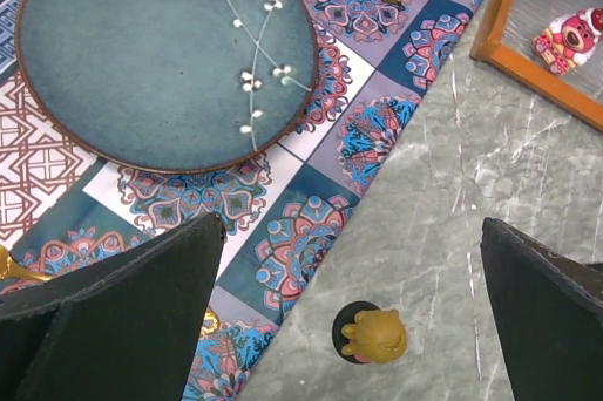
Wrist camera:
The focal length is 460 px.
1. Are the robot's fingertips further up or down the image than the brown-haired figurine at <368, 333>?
In the image, the robot's fingertips appear further up.
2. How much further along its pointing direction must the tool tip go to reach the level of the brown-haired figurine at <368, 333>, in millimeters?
33 millimeters or so.
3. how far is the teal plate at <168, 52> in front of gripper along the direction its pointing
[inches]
Close to 8.6 inches.
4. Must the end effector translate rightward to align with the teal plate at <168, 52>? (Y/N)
N.
